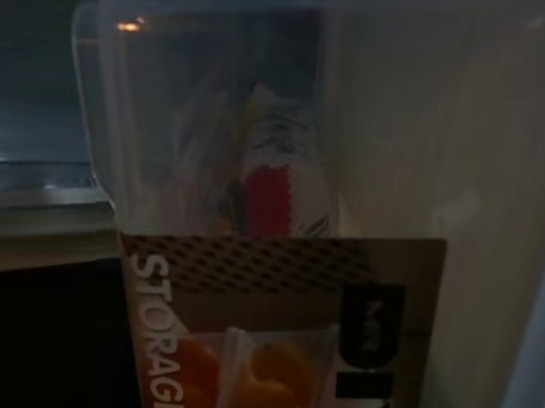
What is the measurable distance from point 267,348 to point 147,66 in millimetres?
74

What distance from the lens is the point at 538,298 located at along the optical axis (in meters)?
0.079

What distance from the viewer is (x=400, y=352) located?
0.068 m

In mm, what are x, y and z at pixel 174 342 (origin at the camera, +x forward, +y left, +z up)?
(66, 13, -19)

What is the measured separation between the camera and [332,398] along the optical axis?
2.71 inches

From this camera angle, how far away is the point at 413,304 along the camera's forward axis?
66 millimetres

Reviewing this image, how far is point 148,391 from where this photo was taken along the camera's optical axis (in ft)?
0.221

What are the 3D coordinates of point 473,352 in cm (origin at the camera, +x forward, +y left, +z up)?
(8.6, -3.5, -2.6)

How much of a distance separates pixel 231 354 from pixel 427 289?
0.090 feet

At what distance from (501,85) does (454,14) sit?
0.070ft

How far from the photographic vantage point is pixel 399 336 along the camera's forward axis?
67 millimetres

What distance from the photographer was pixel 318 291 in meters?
0.066

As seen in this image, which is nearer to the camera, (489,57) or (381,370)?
(381,370)

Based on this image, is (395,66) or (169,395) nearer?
(169,395)

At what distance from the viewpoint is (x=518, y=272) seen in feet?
0.290

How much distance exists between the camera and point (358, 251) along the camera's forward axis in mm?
65

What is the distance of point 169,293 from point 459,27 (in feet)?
0.257

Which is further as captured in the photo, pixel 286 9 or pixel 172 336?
pixel 286 9

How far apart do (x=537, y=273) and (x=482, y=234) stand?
0.033 m

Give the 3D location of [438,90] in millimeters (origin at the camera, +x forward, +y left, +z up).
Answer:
(116, -37, 26)
